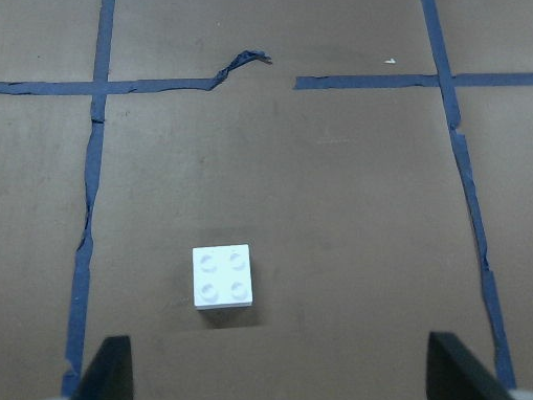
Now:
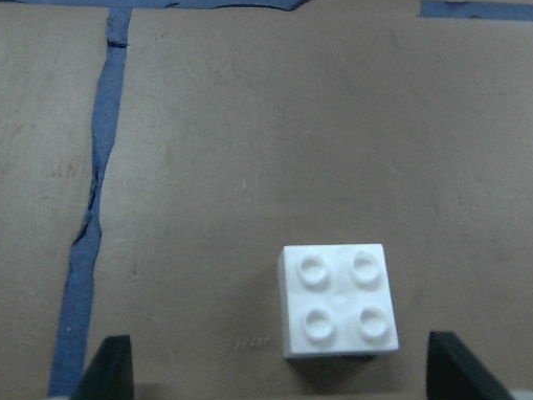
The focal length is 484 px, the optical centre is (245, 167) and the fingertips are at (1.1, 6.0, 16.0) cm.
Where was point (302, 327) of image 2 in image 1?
[200, 292]
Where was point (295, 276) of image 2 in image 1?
[198, 265]
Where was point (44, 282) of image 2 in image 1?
[62, 272]
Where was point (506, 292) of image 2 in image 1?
[328, 267]
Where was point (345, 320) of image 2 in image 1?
[223, 288]
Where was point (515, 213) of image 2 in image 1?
[341, 219]
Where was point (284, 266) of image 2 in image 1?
[193, 259]
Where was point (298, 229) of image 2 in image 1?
[208, 236]
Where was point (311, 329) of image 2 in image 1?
[205, 293]
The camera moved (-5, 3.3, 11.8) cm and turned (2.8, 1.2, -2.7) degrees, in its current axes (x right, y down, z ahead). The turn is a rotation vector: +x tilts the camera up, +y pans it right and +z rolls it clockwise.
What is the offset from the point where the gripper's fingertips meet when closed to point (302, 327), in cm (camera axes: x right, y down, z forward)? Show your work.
Match in image 1: (200, 292)
Lens distortion: small
Corrected for the turn = (200, 292) rotated by (-2.8, -1.2, 2.7) degrees = (183, 315)
Disparity in x = 183 − 302 = -119 px
Pixels from centre = 183 − 245 = -62 px
Depth = (focal length × move right − pixels from centre × move ahead) / disparity = (484 × (-5) − (-62) × 11.8) / (-119) = (-2420 − (-731.6)) / (-119) = -1688.4 / (-119) = 14.2 cm
Right of the camera = (x − centre x) × depth / focal length = (302 − 245) × 14.2 / 484 = 1.7 cm
Down from the camera = (y − centre y) × depth / focal length = (327 − 167) × 14.2 / 484 = 4.7 cm
Offset = (right, down, depth) − fingertips = (1.7, 4.7, 14.2) − (1.1, 6.0, 16.0) = (0.6, -1.3, -1.8) cm
Would closing now pinch that exact spot? maybe
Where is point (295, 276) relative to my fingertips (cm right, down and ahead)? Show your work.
Match in image 1: (198, 265)
Lens distortion: small
Corrected for the turn = (198, 265) rotated by (-2.8, -1.2, 2.7) degrees = (182, 288)
Disparity in x = 182 − 295 = -113 px
Pixels from centre = 182 − 245 = -63 px
Depth = (focal length × move right − pixels from centre × move ahead) / disparity = (484 × (-5) − (-63) × 11.8) / (-113) = (-2420 − (-743.4)) / (-113) = -1676.6 / (-113) = 14.8 cm
Right of the camera = (x − centre x) × depth / focal length = (295 − 245) × 14.8 / 484 = 1.5 cm
Down from the camera = (y − centre y) × depth / focal length = (276 − 167) × 14.8 / 484 = 3.3 cm
Offset = (right, down, depth) − fingertips = (1.5, 3.3, 14.8) − (1.1, 6.0, 16.0) = (0.4, -2.7, -1.2) cm
Would closing now pinch that exact spot? no
